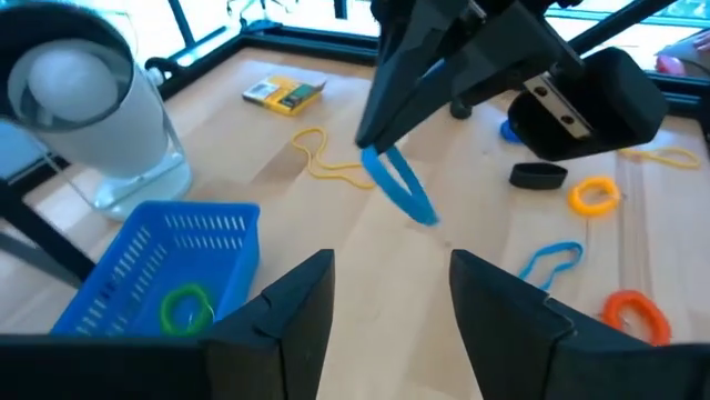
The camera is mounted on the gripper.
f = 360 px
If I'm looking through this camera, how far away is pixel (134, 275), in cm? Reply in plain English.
Approximately 30.3 centimeters.

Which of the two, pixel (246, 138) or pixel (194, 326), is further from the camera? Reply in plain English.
Pixel (246, 138) sits farther back.

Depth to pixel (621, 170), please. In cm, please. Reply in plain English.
Around 39.7 centimeters.

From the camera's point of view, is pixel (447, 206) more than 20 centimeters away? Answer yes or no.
yes

